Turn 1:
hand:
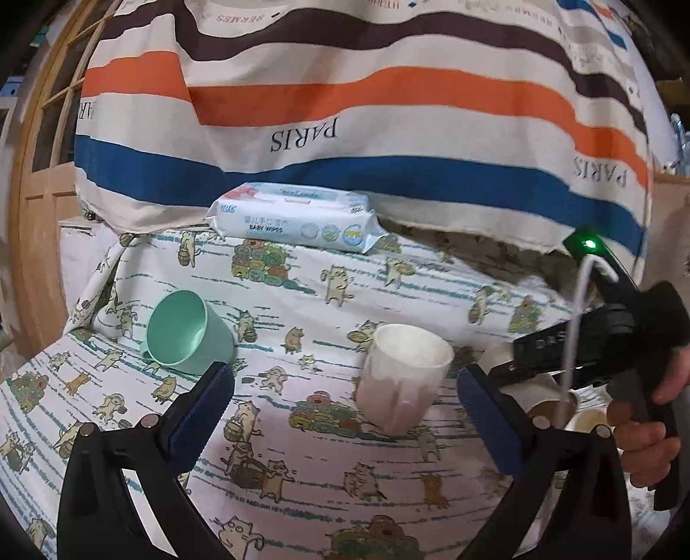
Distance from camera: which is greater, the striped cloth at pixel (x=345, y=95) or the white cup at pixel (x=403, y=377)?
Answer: the striped cloth
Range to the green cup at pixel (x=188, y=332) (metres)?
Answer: approximately 0.281 m
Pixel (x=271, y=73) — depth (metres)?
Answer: approximately 0.256 m
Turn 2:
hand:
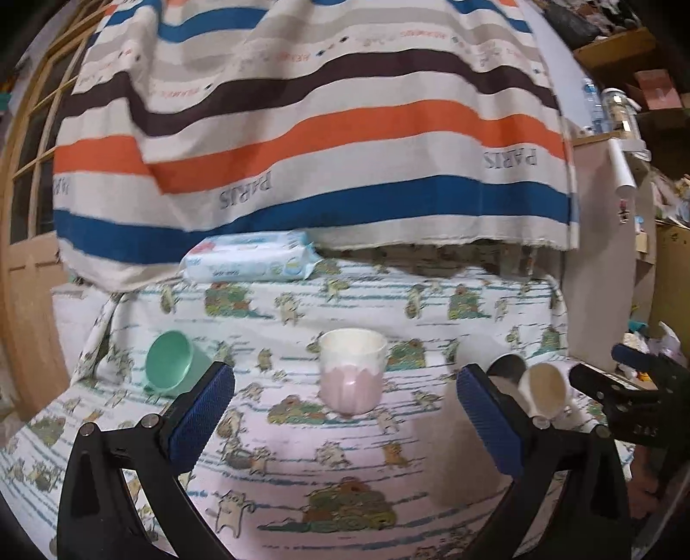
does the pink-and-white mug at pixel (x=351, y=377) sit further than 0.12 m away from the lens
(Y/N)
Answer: Y
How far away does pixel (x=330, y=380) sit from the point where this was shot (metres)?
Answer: approximately 0.297 m
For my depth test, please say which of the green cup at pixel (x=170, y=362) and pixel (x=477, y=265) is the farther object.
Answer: pixel (x=477, y=265)
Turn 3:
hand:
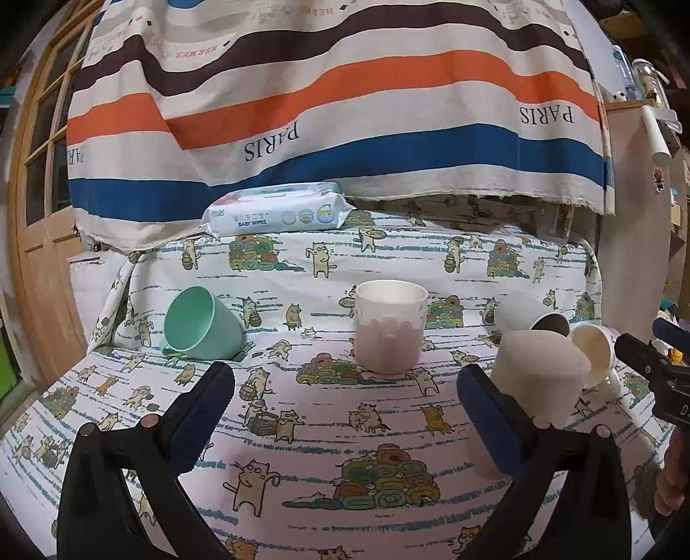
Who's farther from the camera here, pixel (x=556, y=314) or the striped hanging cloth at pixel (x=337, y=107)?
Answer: the striped hanging cloth at pixel (x=337, y=107)
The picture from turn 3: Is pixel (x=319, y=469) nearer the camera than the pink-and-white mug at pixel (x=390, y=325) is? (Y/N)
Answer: Y
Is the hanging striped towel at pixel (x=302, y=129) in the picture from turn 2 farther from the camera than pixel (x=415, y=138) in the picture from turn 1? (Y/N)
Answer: Y
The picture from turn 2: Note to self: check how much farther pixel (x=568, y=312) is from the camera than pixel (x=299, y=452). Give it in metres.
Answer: approximately 0.208 m
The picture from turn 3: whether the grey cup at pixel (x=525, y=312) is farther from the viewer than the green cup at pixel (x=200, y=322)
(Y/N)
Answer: N
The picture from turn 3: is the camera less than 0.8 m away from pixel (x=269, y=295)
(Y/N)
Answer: Y
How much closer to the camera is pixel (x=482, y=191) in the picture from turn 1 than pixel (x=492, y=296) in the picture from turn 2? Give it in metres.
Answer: 0.124 m
